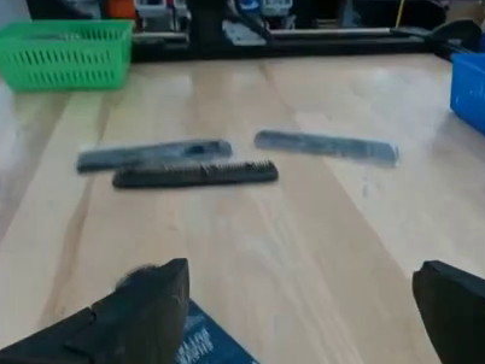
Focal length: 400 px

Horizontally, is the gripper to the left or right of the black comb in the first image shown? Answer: right
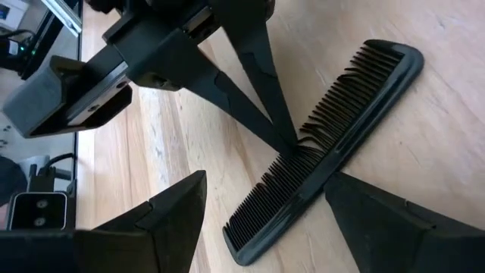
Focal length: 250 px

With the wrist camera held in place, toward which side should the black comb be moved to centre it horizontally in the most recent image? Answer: left
